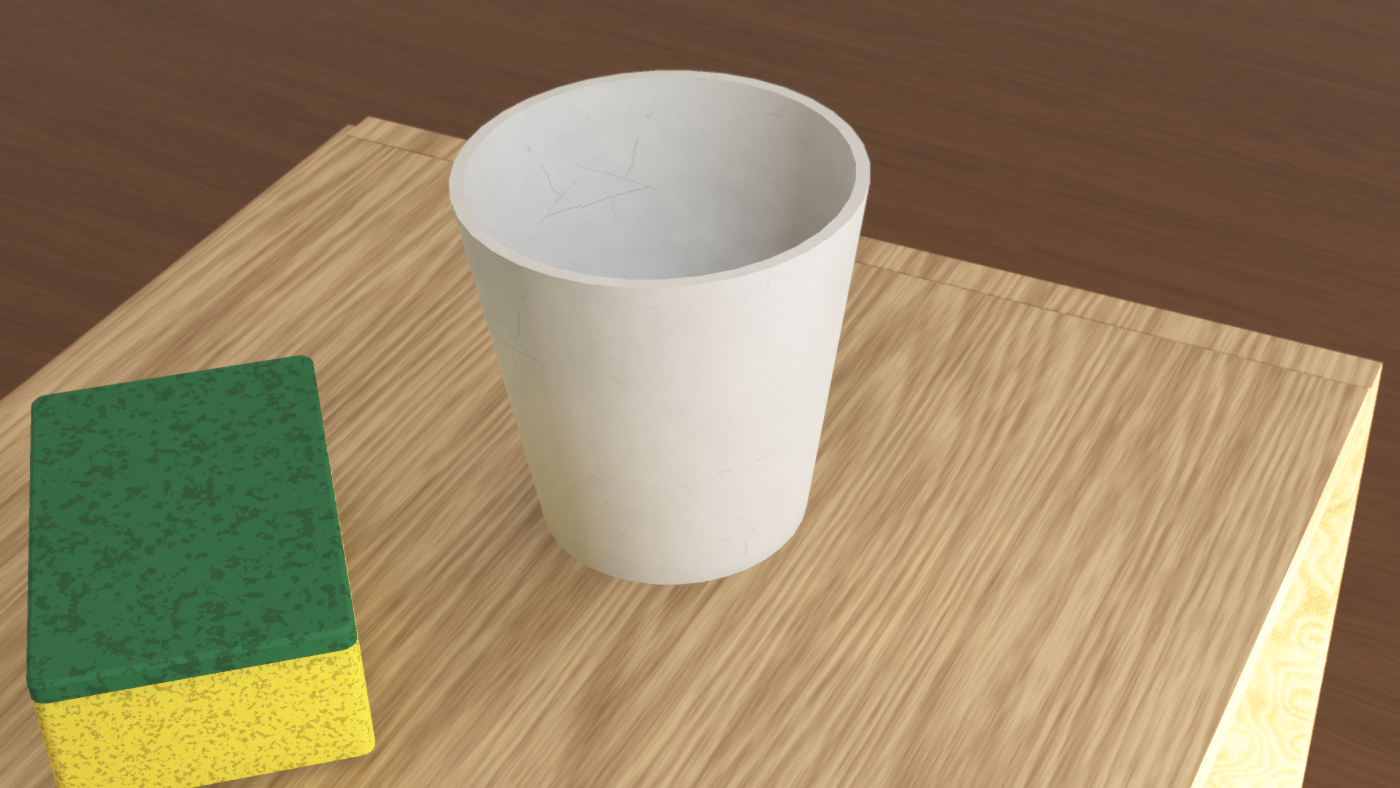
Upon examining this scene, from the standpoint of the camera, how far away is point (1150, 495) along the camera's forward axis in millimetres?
519

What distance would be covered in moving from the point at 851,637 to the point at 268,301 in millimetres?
205

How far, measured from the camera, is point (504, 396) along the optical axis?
55.8 cm

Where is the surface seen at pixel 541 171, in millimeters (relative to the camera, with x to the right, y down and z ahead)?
(-36, -51, 502)

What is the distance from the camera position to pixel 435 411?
0.554m

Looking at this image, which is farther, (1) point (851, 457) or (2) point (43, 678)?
(1) point (851, 457)

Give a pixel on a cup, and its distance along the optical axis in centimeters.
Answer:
(674, 369), 45.0 centimeters

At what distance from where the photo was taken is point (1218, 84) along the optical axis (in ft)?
6.533

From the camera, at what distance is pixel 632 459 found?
0.470m

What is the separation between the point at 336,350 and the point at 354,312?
0.018m

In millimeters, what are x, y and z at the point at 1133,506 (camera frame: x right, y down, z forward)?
(102, 26, 515)

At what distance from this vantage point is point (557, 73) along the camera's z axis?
204.6 cm

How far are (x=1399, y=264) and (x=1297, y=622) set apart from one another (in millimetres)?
1223

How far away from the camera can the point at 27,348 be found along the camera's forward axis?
5.609 feet

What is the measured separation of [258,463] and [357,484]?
5.5cm

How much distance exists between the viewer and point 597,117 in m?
0.505

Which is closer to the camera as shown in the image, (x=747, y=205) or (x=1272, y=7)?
(x=747, y=205)

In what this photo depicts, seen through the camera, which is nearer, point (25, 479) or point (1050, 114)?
point (25, 479)
